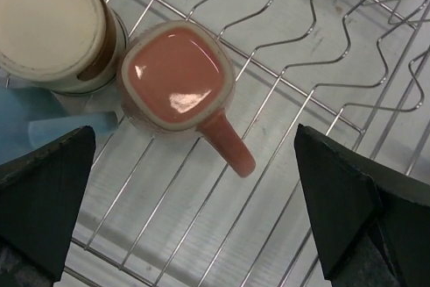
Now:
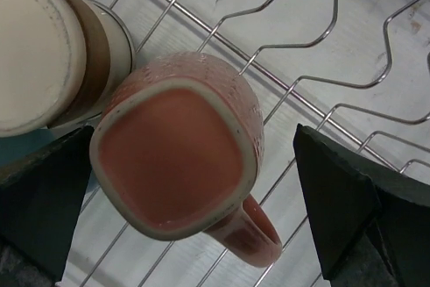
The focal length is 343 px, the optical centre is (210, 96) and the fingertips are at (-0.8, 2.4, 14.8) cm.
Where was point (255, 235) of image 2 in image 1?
[235, 143]
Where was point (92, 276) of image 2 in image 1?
[99, 232]
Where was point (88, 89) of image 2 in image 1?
[105, 48]
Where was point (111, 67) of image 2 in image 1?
[117, 38]
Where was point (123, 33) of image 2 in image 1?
[118, 21]
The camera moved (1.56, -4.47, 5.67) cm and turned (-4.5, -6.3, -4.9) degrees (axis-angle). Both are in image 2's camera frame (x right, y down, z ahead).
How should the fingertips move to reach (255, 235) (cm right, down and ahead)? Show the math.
Match in image 1: (235, 143)
Lens distortion: small
Without the rotation = (235, 143) rotated by (4.5, 6.3, 4.9) degrees = (270, 120)
Disparity in y = 120 - 235 = -115 px
Pixels from centre = 120 - 96 = 24 px
Depth = (focal length * move down - pixels from centre * move ahead) / disparity = (343 * (-4.47) - 24 * 5.67) / (-115) = (-1533.21 - 136.08) / (-115) = -1669.29 / (-115) = 14.5 cm
Right of the camera = (x - centre x) * depth / focal length = (255 - 210) * 14.5 / 343 = 1.9 cm
Down from the camera = (y - centre y) * depth / focal length = (235 - 96) * 14.5 / 343 = 5.9 cm
From the fingertips = (right, down, depth) - fingertips = (1.9, 5.9, 14.5) - (-0.8, 2.4, 14.8) = (2.7, 3.5, -0.3) cm
If I closed now, would that point be between the fingertips? no
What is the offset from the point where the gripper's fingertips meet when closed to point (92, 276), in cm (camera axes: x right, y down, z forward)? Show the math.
Match in image 1: (99, 232)
Lens distortion: small
Without the rotation = (99, 232) rotated by (4.5, 6.3, 4.9) degrees = (132, 190)
Disparity in y = 190 - 276 = -86 px
Pixels from centre = 190 - 96 = 94 px
Depth = (focal length * move down - pixels from centre * move ahead) / disparity = (343 * (-4.47) - 94 * 5.67) / (-86) = (-1533.21 - 532.98) / (-86) = -2066.19 / (-86) = 24.0 cm
Right of the camera ≈ -8.4 cm
Down from the camera ≈ 12.7 cm
From the fingertips = (right, down, depth) - fingertips = (-8.4, 12.7, 24.0) - (-0.8, 2.4, 14.8) = (-7.6, 10.3, 9.2) cm
If I closed now, would that point be between the fingertips? no
